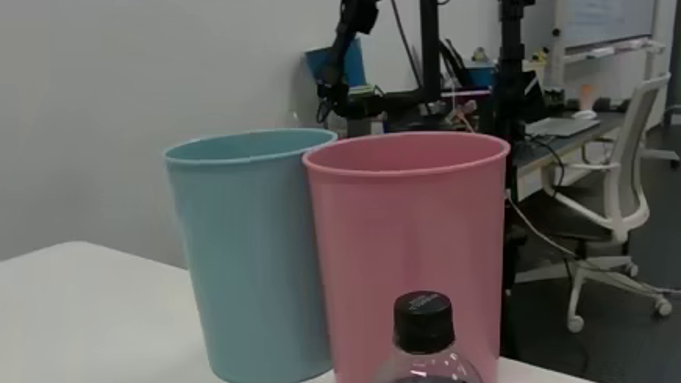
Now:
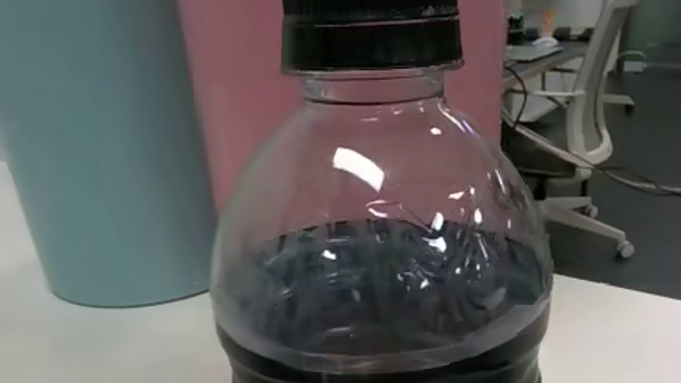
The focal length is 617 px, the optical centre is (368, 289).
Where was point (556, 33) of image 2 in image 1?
[596, 105]
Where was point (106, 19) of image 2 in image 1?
[269, 223]
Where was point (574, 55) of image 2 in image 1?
[612, 126]
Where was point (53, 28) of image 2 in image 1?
[240, 229]
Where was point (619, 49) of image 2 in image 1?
[665, 104]
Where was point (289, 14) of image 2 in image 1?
[397, 329]
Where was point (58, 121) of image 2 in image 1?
[236, 277]
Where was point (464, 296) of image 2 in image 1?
out of view
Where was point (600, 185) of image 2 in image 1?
[642, 242]
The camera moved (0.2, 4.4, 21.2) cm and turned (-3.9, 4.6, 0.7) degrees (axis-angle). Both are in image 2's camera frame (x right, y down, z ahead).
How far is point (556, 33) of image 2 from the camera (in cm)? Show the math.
In image 1: (596, 105)
Lens distortion: small
With the camera's turn undone = (596, 105) rotated by (3.9, -4.6, -0.7) degrees = (543, 61)
Parallax in y = 61 − 33 = 28 px
Pixels from centre = 61 − 289 = -228 px
Depth = (focal length × move down − pixels from centre × move ahead) / parallax = (617 × 4.4 − (-228) × 21.2) / 28 = (2714.8 − (-4833.6)) / 28 = 7548.4 / 28 = 269.6 cm
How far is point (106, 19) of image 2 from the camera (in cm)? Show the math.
In image 1: (269, 223)
Lens distortion: small
With the camera's turn undone = (269, 223) rotated by (3.9, -4.6, -0.7) degrees = (215, 180)
Parallax in y = 180 − 19 = 161 px
Pixels from centre = 180 − 289 = -109 px
Depth = (focal length × move down − pixels from centre × move ahead) / parallax = (617 × 4.4 − (-109) × 21.2) / 161 = (2714.8 − (-2310.8)) / 161 = 5025.6 / 161 = 31.2 cm
